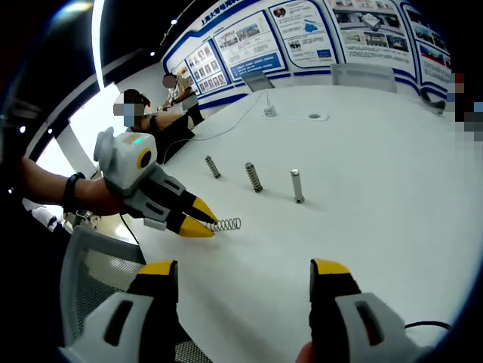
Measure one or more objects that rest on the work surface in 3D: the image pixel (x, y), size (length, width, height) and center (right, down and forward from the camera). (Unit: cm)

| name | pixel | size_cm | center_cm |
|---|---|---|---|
| silver metal pin | [299, 198] | [1.3, 0.7, 5.7] | [8.0, 1.0, 21.8] |

